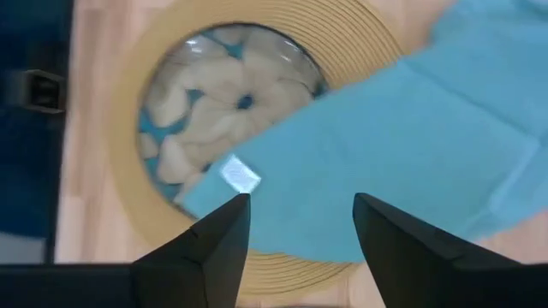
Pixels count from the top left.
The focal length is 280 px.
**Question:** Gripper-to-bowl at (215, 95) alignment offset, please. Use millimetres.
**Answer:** 78 to the left, 11 up

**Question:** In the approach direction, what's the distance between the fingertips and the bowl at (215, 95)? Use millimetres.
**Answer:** 215

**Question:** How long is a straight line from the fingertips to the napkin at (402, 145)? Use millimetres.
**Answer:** 188

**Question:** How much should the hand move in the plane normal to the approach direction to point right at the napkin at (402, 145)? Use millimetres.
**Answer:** 108 to the right, 26 down

